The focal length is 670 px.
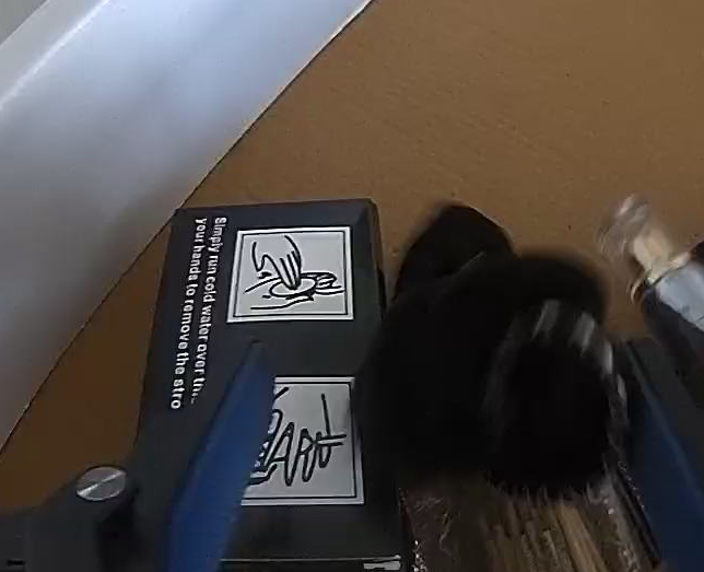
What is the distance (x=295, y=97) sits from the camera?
23.8 cm

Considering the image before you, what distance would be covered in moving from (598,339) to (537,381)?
0.037ft

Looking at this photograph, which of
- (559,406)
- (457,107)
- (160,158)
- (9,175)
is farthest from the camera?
(457,107)

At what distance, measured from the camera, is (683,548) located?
0.074 meters

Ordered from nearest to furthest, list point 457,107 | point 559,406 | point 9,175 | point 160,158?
point 559,406, point 9,175, point 160,158, point 457,107

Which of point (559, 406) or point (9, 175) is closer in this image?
point (559, 406)

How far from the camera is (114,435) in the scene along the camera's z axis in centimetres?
19.7

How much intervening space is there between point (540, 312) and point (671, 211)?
140 mm

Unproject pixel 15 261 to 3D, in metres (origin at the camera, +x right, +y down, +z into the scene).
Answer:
(-0.092, -0.004, 0.170)

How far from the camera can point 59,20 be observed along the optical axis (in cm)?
14.4

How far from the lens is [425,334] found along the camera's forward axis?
0.110 meters

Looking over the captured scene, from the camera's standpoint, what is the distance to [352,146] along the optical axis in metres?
0.229

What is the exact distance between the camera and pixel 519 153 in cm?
22.4

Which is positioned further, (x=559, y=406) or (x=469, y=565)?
(x=469, y=565)

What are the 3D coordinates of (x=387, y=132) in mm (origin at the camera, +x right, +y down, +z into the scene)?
(12, -53, 231)

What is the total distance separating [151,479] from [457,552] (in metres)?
0.100

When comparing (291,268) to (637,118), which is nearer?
(291,268)

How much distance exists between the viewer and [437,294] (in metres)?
0.111

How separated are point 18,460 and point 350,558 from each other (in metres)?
0.128

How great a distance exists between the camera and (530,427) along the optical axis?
0.101 m

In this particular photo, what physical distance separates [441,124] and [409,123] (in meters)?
0.011

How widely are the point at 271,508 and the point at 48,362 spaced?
0.358 ft

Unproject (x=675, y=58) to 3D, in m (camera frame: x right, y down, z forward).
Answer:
(0.127, -0.087, 0.234)
